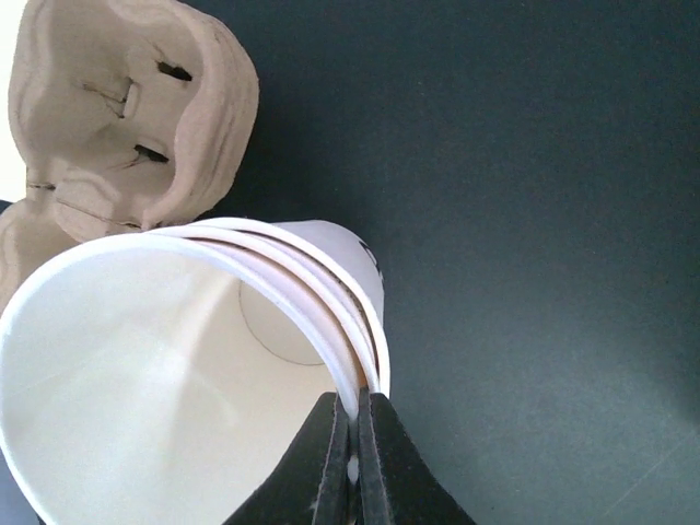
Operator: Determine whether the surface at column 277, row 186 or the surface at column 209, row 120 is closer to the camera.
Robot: the surface at column 209, row 120
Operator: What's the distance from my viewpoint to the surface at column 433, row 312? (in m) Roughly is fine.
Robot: 0.26 m
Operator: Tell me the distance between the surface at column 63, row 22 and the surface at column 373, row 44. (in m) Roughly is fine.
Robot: 0.16 m
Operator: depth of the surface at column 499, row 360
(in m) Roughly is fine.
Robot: 0.25 m
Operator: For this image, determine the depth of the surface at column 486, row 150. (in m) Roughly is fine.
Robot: 0.24 m
